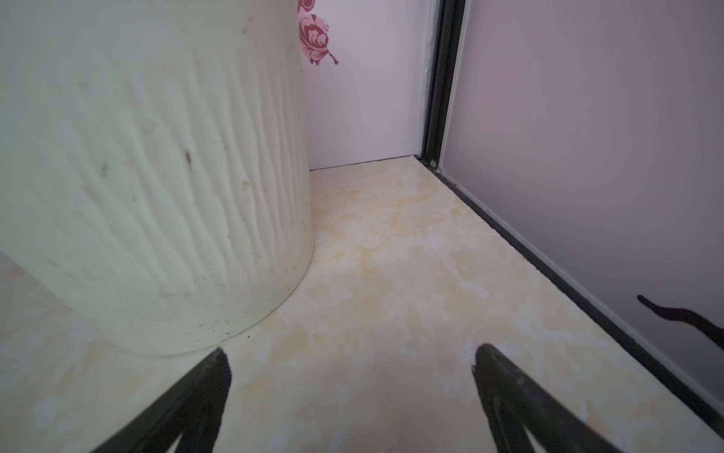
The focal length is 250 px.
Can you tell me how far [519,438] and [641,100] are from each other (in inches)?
11.74

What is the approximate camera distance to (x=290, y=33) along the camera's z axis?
169 mm

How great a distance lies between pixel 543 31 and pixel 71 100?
422mm

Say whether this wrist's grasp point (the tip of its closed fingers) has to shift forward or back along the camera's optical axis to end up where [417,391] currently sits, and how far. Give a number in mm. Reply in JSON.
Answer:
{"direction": "forward", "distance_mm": 89}

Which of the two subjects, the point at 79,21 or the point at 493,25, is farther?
the point at 493,25

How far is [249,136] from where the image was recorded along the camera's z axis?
15.7cm

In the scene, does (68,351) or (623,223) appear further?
(623,223)

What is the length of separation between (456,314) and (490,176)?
27.2cm

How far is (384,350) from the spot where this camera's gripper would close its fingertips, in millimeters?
127

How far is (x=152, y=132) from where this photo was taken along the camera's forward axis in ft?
0.40

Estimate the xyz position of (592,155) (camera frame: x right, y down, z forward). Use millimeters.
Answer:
(255, -61, 268)

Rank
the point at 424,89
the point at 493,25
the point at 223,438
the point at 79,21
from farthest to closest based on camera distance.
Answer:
1. the point at 424,89
2. the point at 493,25
3. the point at 223,438
4. the point at 79,21

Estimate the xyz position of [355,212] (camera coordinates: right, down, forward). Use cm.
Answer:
(0.3, -0.7, 36.6)

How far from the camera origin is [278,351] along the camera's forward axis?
0.695 feet

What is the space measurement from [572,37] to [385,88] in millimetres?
288

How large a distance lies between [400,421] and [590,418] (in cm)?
12.5

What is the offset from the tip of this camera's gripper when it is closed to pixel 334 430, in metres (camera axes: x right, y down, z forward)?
(-0.013, 0.081, 0.072)

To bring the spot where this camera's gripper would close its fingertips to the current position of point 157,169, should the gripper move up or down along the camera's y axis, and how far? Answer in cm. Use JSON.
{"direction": "up", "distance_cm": 7.4}

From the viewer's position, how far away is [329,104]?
19.06 inches

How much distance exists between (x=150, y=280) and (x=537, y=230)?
0.43 m

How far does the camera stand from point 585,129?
0.885 ft

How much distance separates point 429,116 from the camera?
1.704 feet

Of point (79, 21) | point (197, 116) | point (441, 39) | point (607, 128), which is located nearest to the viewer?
point (79, 21)

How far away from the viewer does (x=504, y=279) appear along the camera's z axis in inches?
10.27

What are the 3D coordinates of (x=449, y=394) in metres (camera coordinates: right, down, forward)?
(0.070, 0.118, 0.182)

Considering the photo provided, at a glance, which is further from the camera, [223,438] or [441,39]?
[441,39]

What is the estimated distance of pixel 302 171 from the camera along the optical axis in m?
0.23
